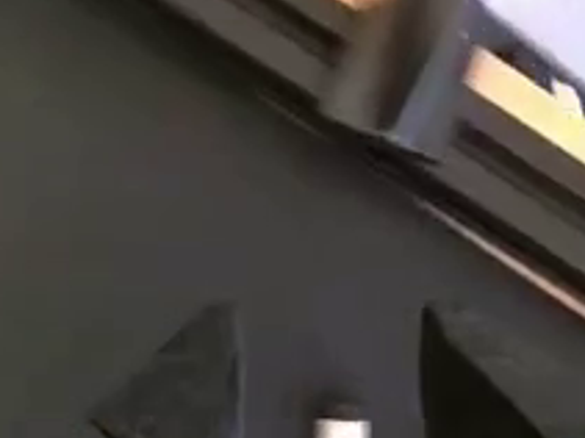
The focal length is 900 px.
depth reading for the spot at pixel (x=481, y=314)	19.7 cm
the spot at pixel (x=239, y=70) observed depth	18.9 cm
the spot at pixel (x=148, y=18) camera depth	18.7 cm
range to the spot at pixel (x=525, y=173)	18.8 cm
